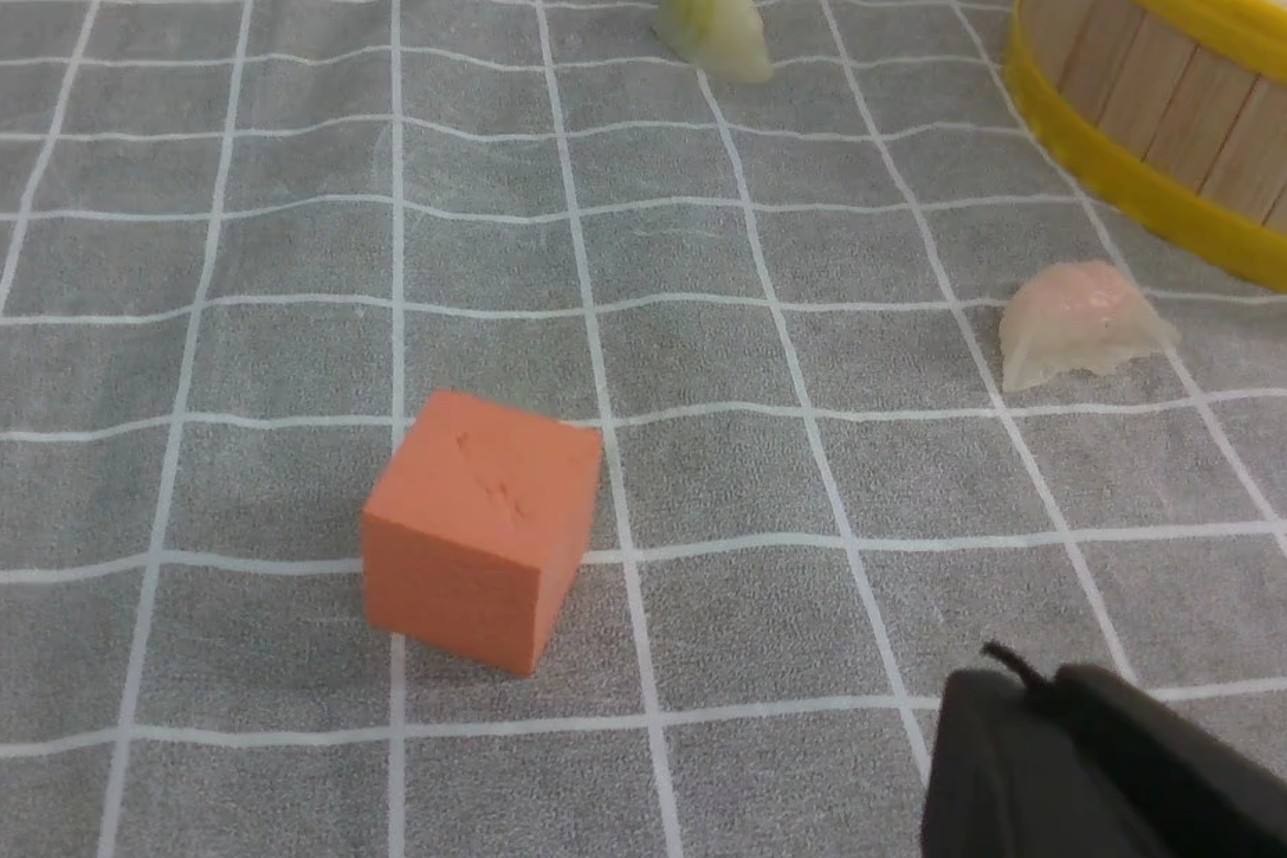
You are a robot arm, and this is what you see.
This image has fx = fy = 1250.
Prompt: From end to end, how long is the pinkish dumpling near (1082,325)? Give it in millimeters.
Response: Probably 42 millimeters.

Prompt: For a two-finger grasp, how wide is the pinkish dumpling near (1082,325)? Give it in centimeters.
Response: I'd estimate 3.0 centimeters.

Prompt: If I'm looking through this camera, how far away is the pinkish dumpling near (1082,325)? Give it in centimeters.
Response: Estimated at 32.0 centimeters.

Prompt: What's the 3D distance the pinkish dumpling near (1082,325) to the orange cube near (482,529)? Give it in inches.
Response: Around 7.3 inches, point to point.

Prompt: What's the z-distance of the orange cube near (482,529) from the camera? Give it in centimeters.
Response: It's about 21.8 centimeters away.

